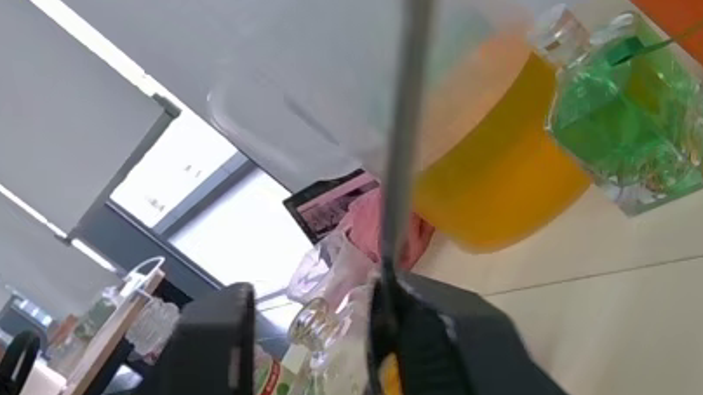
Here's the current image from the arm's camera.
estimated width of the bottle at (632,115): 0.09m
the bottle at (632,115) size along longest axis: 0.14m
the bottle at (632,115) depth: 0.39m
